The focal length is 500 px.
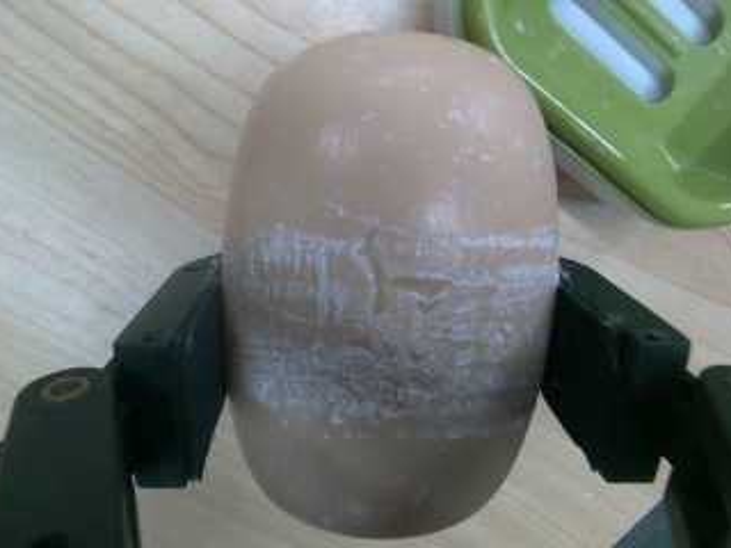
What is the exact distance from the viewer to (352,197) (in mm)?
65

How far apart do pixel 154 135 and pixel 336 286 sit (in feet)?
0.30

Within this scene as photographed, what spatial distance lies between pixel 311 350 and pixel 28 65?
0.12 meters

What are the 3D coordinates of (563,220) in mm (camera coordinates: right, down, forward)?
(60, -16, 152)

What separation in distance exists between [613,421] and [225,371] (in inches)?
2.36

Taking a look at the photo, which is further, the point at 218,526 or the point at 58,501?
the point at 218,526

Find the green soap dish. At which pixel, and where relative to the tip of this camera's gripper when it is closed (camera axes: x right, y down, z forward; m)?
(668, 103), offset (0.077, -0.053, 0.024)

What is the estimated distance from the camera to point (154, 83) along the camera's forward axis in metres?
0.13

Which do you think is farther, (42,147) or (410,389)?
(42,147)

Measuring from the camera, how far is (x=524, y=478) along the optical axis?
0.19 metres

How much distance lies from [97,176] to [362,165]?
102mm

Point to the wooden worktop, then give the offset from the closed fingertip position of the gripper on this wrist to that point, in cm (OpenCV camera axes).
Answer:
(14, 172), offset (-10.2, -3.4, 2.0)

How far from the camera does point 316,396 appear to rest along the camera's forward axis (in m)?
0.07

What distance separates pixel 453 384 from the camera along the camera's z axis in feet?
0.24

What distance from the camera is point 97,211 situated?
13.8 centimetres

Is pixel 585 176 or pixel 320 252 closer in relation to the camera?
pixel 320 252

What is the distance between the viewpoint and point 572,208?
0.495 feet

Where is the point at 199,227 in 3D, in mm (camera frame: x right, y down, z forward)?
(-48, -13, 141)

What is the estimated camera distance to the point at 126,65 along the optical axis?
0.413 feet
